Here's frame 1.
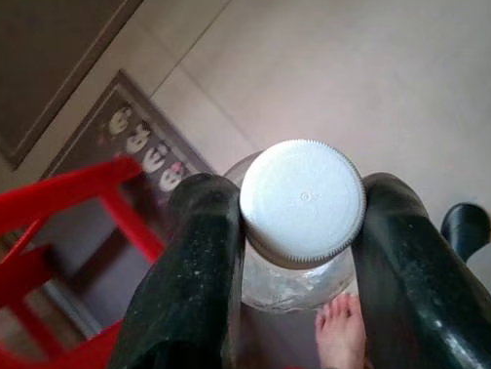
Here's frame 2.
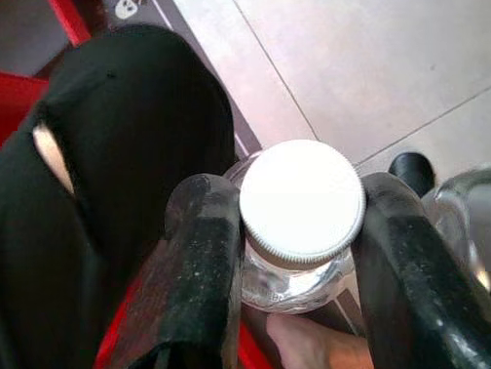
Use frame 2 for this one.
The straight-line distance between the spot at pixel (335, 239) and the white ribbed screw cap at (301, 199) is 11 mm.
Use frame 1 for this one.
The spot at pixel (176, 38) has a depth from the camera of 752 mm.
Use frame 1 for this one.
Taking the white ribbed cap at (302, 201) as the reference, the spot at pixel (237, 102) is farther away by 635 mm.
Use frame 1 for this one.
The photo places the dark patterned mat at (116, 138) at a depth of 822 mm.
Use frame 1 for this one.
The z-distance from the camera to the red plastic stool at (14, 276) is 838 mm.
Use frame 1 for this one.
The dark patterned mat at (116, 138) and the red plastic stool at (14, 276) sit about 348 mm from each other.
